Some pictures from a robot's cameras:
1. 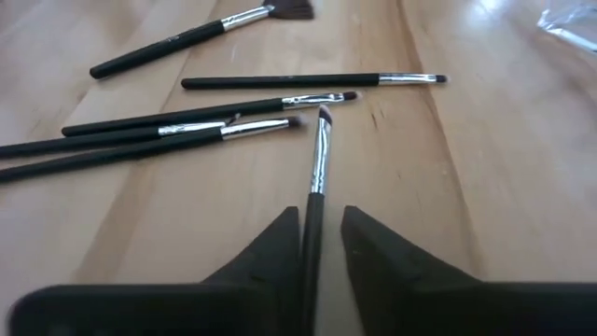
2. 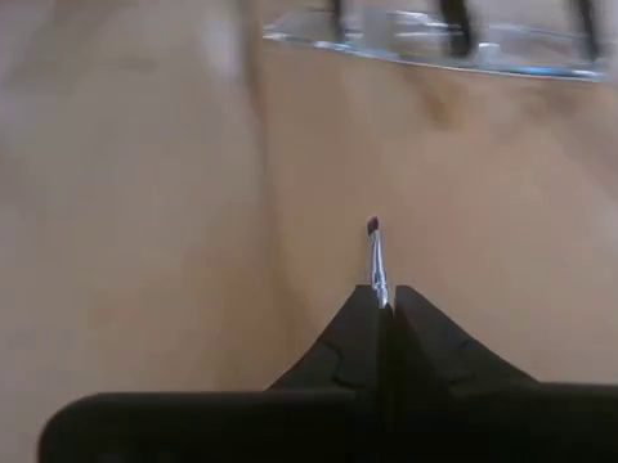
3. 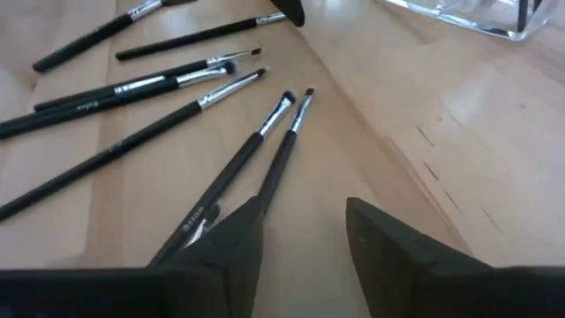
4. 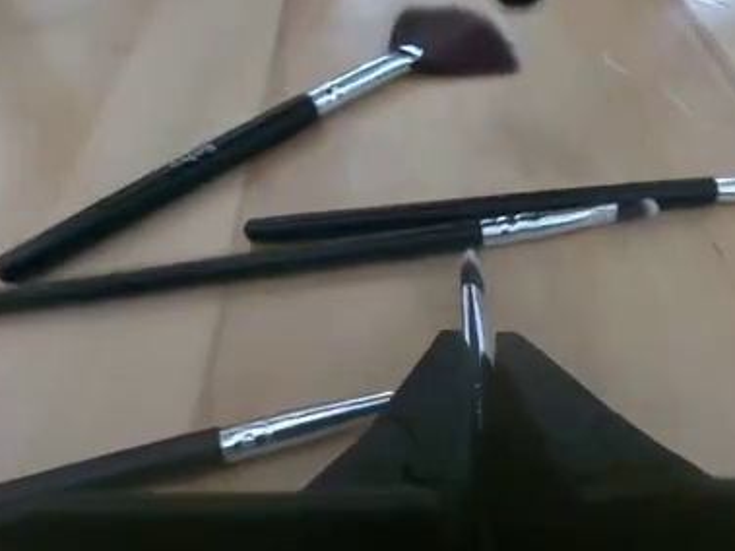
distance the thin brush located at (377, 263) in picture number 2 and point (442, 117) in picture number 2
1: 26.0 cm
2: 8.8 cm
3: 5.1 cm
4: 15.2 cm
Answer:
2: 8.8 cm
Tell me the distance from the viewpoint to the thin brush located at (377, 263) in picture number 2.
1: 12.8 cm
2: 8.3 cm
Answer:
1: 12.8 cm
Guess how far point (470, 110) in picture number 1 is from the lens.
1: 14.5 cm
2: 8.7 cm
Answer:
1: 14.5 cm
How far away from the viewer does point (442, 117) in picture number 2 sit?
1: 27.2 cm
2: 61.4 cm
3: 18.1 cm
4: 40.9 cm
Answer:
3: 18.1 cm
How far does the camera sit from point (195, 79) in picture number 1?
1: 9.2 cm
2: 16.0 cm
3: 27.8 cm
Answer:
2: 16.0 cm
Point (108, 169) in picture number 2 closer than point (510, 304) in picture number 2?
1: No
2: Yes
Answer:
1: No
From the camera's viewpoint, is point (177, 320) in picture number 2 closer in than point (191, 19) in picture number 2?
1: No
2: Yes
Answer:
2: Yes
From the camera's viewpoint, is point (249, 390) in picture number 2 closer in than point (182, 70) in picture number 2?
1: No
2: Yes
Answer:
2: Yes
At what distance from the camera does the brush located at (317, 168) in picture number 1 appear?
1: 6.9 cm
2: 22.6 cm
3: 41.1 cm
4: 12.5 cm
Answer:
4: 12.5 cm
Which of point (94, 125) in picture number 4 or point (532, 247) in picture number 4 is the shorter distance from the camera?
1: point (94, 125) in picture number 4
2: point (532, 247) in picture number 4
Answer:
2: point (532, 247) in picture number 4
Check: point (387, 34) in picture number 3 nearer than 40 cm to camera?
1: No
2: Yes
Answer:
2: Yes
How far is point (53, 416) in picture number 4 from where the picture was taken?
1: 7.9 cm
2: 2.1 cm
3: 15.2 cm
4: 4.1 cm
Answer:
3: 15.2 cm
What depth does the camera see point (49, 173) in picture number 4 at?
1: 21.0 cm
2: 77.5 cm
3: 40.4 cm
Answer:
1: 21.0 cm
